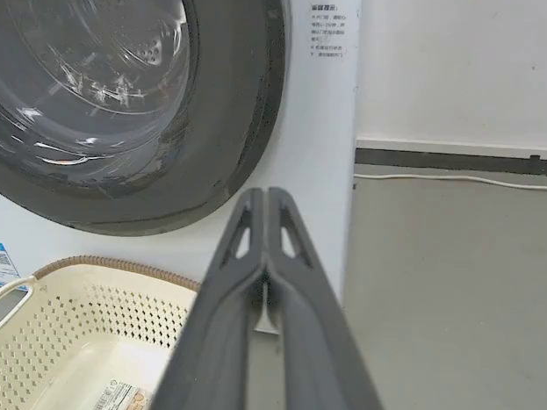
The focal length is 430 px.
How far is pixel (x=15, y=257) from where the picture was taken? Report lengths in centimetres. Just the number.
68.3
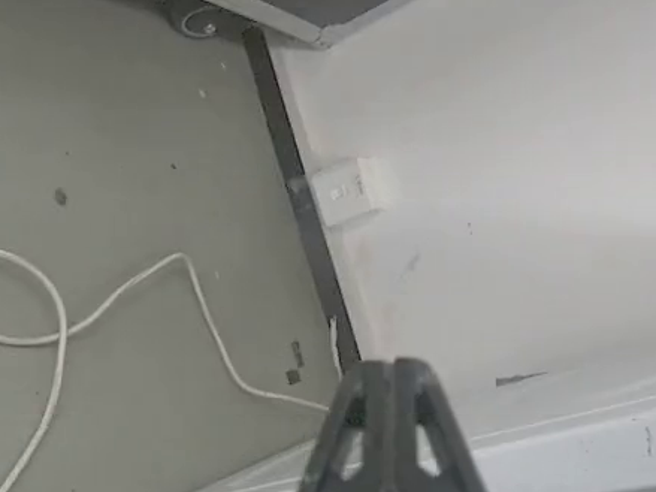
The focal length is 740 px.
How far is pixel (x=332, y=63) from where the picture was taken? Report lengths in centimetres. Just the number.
132.2
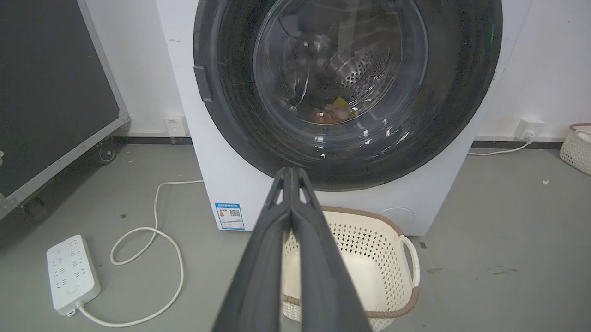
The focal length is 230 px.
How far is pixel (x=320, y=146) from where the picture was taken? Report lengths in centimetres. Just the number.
49.8
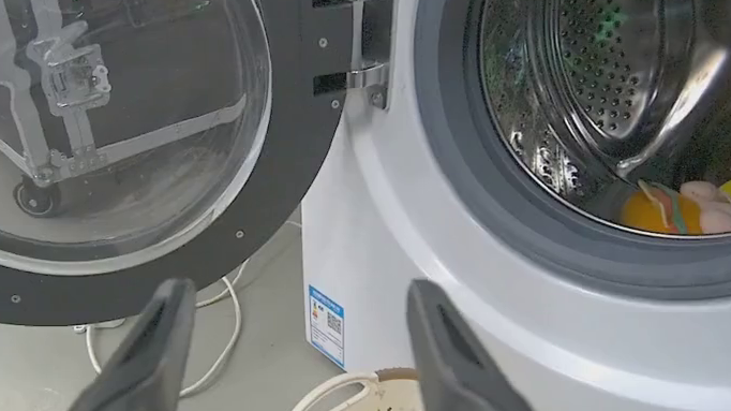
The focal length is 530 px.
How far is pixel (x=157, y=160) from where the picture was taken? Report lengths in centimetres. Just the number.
37.2
